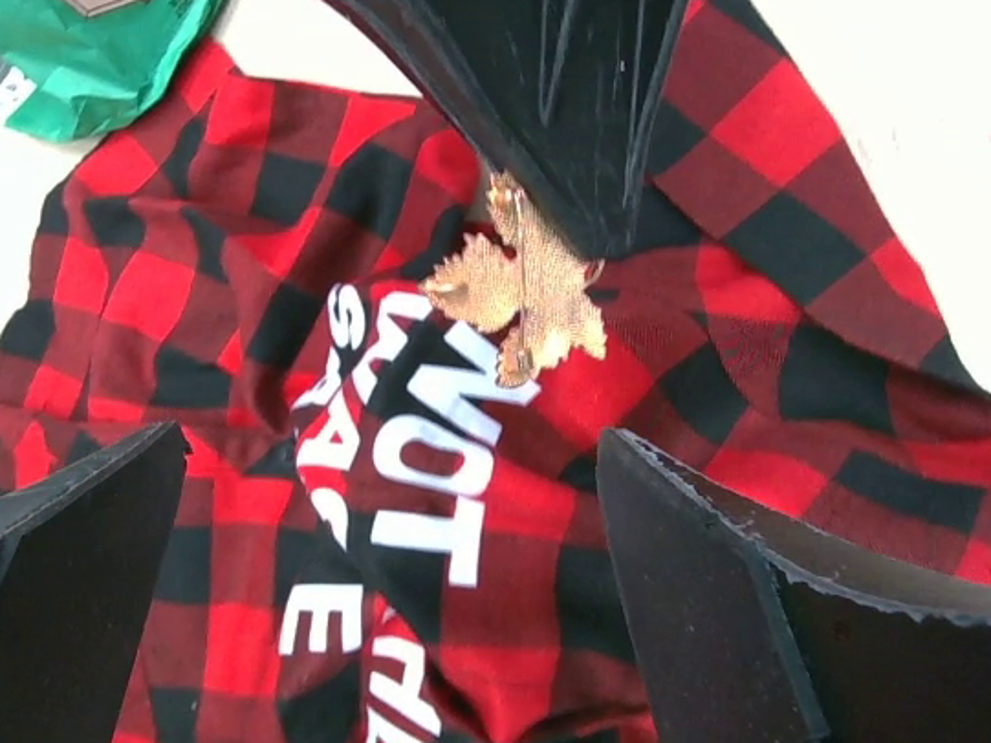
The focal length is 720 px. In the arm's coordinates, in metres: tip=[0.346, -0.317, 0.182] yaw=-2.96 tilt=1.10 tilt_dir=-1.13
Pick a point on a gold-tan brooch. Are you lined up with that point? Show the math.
Gold-tan brooch: at (479, 284)
Where the gripper would land if it went straight down: (538, 454)
Offset right in the picture ≈ 0.019 m (measured in the arm's xy plane; from this camera angle, the point appears left of the landing spot)
Offset up in the picture ≈ 0.033 m
Picture right, in the arm's axes = (cos(yaw), sin(yaw)) = (cos(-2.96), sin(-2.96)) = (-0.984, -0.181)
Picture up, in the arm's axes = (-sin(yaw), cos(yaw)) = (0.181, -0.984)
Move = offset right * picture right + offset up * picture up = 0.019 * (-0.984, -0.181) + 0.033 * (0.181, -0.984) = (-0.013, -0.036) m
Goal = tip + move = (0.346, -0.317) + (-0.013, -0.036) = (0.333, -0.353) m
Distance to move = sqrt((-0.013)^2 + (-0.036)^2) = 0.038 m
Lined up (within 0.02 m)? 0.038 >= 0.02, so no
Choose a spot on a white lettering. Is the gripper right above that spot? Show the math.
White lettering: at (315, 599)
Where the gripper would land if it went straight down: (538, 454)
Offset right in the picture ≈ -0.093 m
Offset up in the picture ≈ -0.056 m
Picture right, in the arm's axes = (cos(yaw), sin(yaw)) = (cos(-2.96), sin(-2.96)) = (-0.984, -0.181)
Picture up, in the arm's axes = (-sin(yaw), cos(yaw)) = (0.181, -0.984)
Move = offset right * picture right + offset up * picture up = -0.093 * (-0.984, -0.181) + (-0.056) * (0.181, -0.984) = (0.081, 0.072) m
Goal = tip + move = (0.346, -0.317) + (0.081, 0.072) = (0.427, -0.245) m
Distance to move = sqrt(0.081^2 + 0.072^2) = 0.108 m
Lined up (within 0.02 m)? 0.108 >= 0.02, so no
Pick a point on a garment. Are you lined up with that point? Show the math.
Garment: at (235, 255)
Where the gripper would land if it went straight down: (538, 454)
Offset right in the picture ≈ -0.135 m
Offset up in the picture ≈ 0.088 m
Picture right, in the arm's axes = (cos(yaw), sin(yaw)) = (cos(-2.96), sin(-2.96)) = (-0.984, -0.181)
Picture up, in the arm's axes = (-sin(yaw), cos(yaw)) = (0.181, -0.984)
Move = offset right * picture right + offset up * picture up = -0.135 * (-0.984, -0.181) + 0.088 * (0.181, -0.984) = (0.149, -0.062) m
Goal = tip + move = (0.346, -0.317) + (0.149, -0.062) = (0.495, -0.379) m
Distance to move = sqrt(0.149^2 + (-0.062)^2) = 0.161 m
Lined up (within 0.02 m)? 0.161 >= 0.02, so no
